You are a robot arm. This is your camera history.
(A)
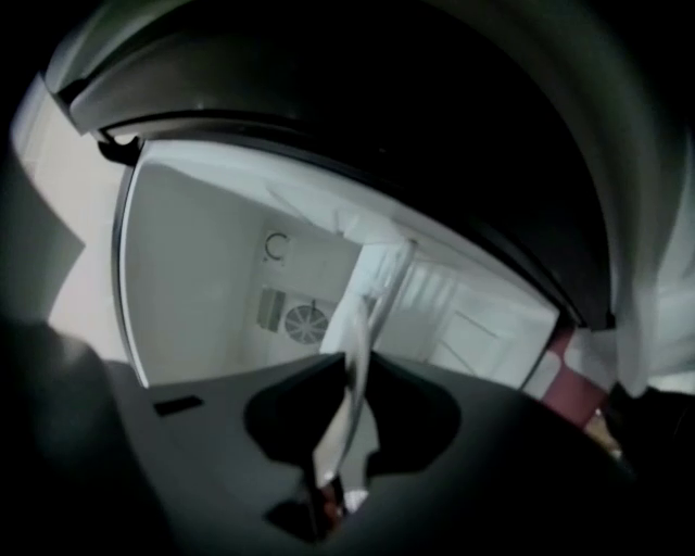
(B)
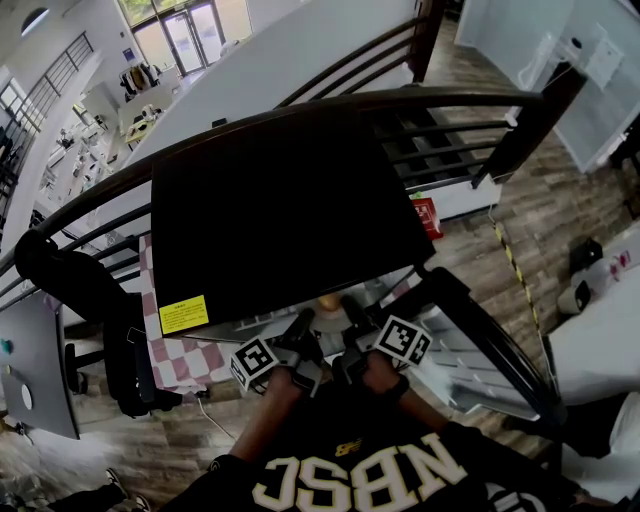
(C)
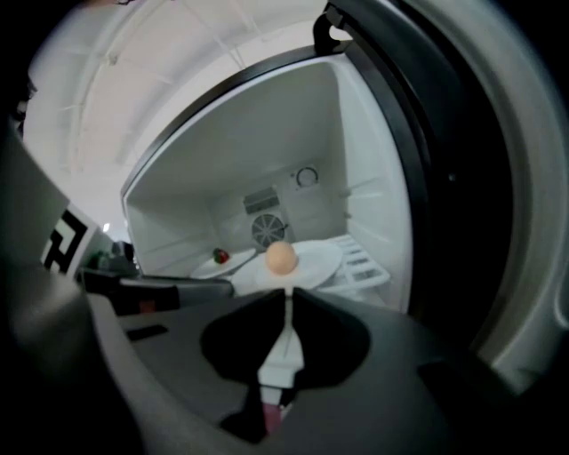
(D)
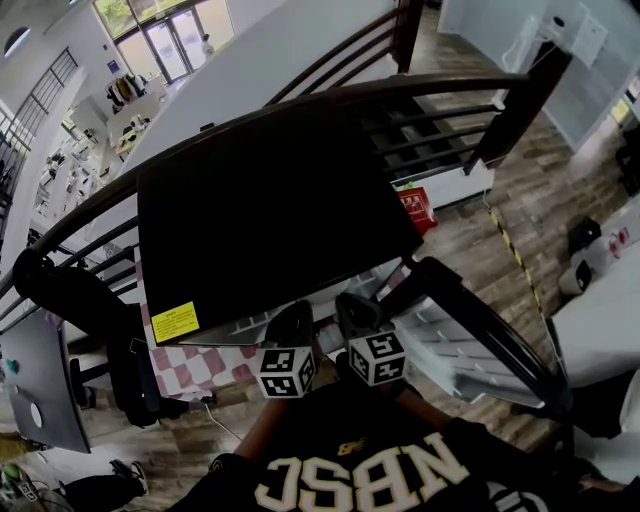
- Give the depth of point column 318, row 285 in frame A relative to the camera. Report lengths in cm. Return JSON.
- {"answer_cm": 27.8}
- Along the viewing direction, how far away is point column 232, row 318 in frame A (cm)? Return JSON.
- {"answer_cm": 24.4}
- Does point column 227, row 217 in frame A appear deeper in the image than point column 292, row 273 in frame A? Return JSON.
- {"answer": false}
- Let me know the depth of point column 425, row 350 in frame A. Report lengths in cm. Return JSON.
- {"answer_cm": 30.1}
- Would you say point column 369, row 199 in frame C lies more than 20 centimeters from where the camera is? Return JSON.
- {"answer": false}
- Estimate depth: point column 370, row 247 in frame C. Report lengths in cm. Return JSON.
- {"answer_cm": 14.4}
